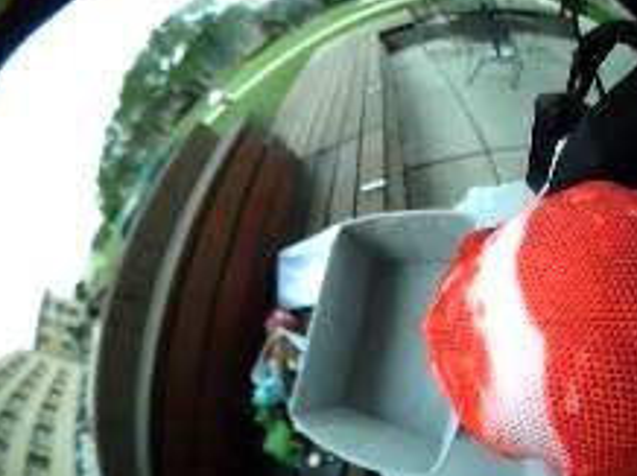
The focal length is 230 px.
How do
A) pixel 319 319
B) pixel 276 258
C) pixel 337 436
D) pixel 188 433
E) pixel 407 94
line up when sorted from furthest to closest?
pixel 407 94 → pixel 276 258 → pixel 188 433 → pixel 319 319 → pixel 337 436

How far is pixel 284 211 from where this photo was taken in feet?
4.54

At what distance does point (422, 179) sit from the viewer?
1.35 metres

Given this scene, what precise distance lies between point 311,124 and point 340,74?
0.88m

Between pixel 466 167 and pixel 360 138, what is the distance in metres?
0.66

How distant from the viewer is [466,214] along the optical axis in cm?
29.1

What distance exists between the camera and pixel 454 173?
123.6 cm

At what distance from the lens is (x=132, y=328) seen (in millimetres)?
875

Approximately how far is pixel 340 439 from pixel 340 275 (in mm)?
279

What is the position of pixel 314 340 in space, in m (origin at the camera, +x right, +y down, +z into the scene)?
(-0.006, 0.174, 0.360)

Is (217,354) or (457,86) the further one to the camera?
(457,86)

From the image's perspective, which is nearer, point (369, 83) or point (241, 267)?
point (241, 267)

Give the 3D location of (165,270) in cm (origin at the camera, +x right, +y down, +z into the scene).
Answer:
(-76.3, 14.5, 97.4)

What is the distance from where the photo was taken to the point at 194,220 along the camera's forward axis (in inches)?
39.47

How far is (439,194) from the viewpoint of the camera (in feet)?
4.05

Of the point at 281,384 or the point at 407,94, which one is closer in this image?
the point at 281,384

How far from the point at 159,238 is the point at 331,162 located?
1.12 meters

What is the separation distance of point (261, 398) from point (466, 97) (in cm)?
238.3

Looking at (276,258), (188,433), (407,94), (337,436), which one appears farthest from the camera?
(407,94)

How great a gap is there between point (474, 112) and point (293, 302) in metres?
1.80

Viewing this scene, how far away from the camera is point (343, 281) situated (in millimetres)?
424

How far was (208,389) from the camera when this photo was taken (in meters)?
0.79

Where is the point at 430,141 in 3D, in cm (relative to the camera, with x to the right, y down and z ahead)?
(79.3, -69.6, 146.4)
